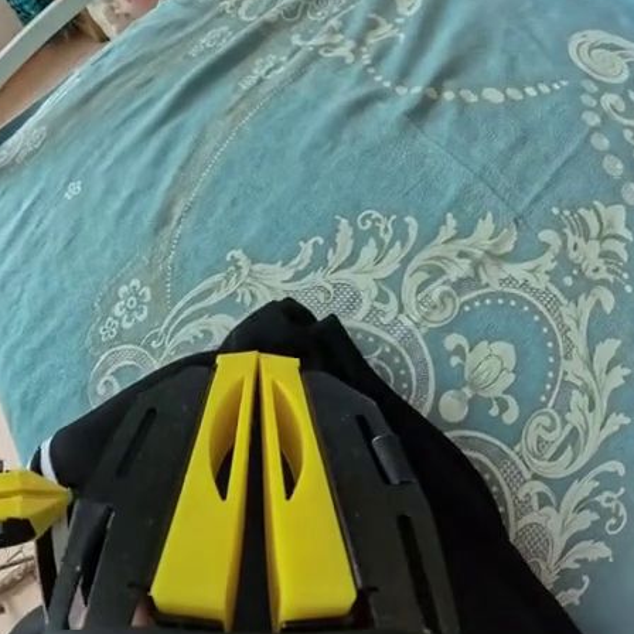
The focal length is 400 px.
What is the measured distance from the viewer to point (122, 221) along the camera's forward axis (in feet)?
0.962

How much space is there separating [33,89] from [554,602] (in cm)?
225.9

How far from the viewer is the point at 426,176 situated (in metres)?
0.252

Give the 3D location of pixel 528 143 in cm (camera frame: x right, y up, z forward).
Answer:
(14.7, 12.0, 24.5)

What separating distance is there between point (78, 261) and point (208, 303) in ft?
0.450

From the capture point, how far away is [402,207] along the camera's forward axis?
24.8cm

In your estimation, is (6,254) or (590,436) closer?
(590,436)

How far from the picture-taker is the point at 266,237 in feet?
0.856

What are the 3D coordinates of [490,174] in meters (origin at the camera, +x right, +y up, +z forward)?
(0.114, 0.093, 0.244)

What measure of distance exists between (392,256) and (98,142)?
0.994 feet

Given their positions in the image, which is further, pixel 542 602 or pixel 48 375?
pixel 48 375

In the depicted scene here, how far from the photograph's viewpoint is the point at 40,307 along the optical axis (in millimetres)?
286

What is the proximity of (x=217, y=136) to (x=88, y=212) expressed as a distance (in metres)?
0.130

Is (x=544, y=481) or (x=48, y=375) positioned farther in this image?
(x=48, y=375)

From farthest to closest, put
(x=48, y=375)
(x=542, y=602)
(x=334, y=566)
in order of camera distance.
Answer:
(x=48, y=375)
(x=542, y=602)
(x=334, y=566)

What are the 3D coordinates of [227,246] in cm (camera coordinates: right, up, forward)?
(-6.0, 4.8, 26.4)

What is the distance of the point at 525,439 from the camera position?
193mm

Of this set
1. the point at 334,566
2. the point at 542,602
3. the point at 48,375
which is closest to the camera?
the point at 334,566

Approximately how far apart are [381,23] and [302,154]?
16.6cm

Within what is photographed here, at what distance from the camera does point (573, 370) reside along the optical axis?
0.651 feet

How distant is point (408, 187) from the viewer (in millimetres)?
252

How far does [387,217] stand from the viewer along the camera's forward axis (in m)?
0.248

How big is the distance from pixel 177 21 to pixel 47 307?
35.1 cm
